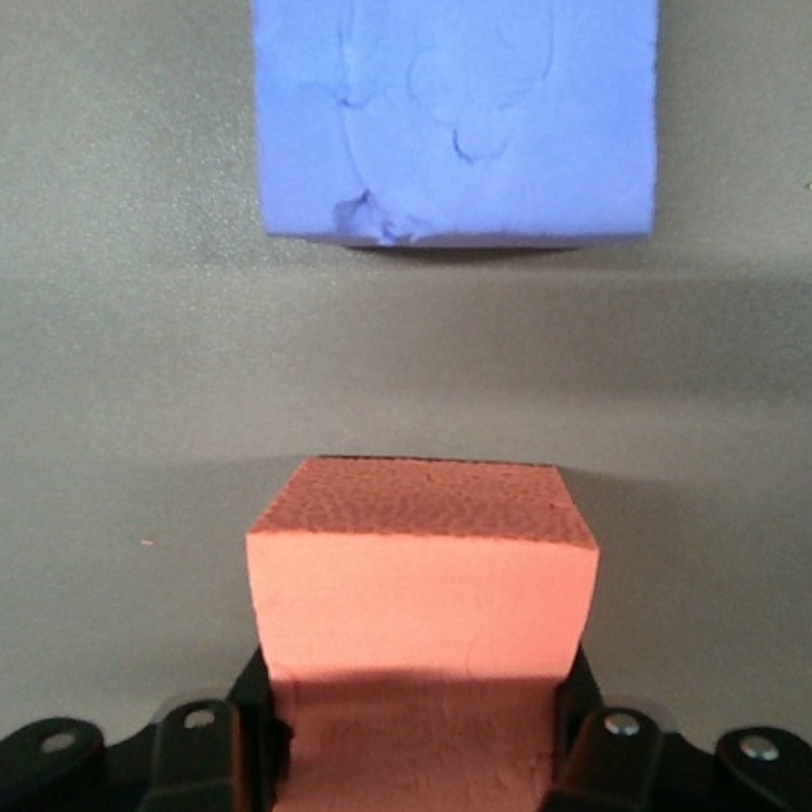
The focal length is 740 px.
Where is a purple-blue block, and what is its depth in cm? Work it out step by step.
Pixel: (456, 89)
Endpoints: (255, 91), (655, 91)
Size in the image = 655 - 255 = 400 px
Physical size ≈ 6.0 cm
Distance = focal length * physical size / size in the image = 740 * 6.0 / 400 = 11.1 cm
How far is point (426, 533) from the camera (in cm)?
12.7
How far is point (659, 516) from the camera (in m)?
0.182
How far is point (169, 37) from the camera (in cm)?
16.5
